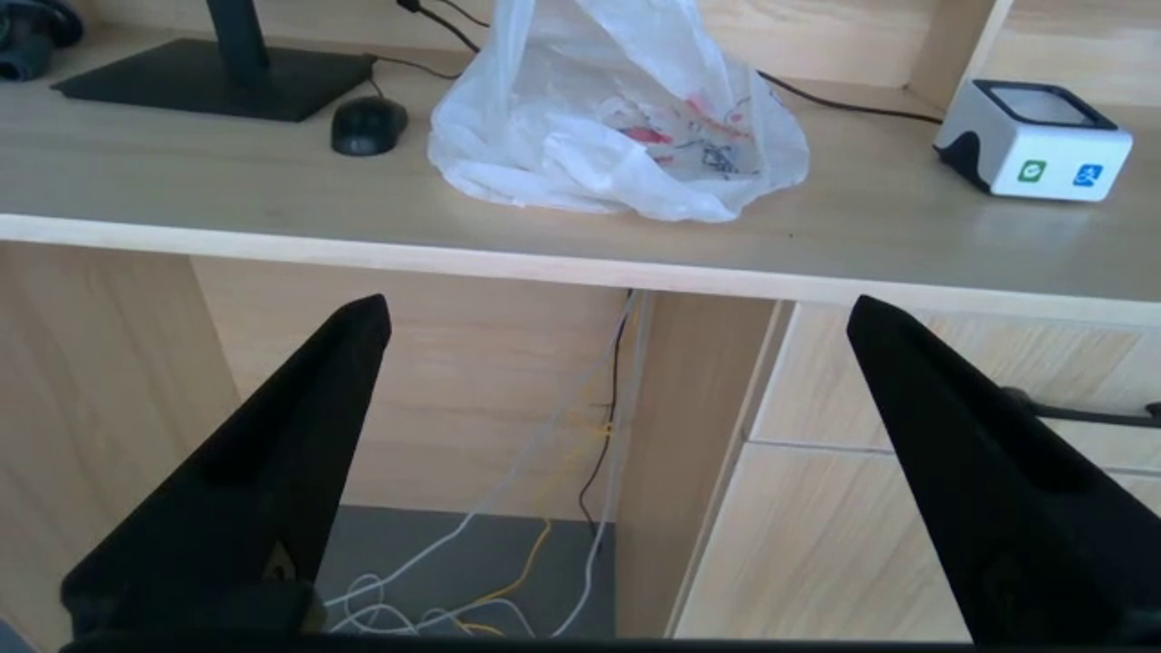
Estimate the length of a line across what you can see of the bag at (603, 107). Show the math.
Actual size ≈ 29.3 cm
Edge pixels: (441, 101), (791, 115)
Size in pixels = sqrt((791 - 441)^2 + (115 - 101)^2) = 350 px
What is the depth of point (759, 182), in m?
0.416
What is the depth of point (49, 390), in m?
0.729
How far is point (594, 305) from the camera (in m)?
0.973
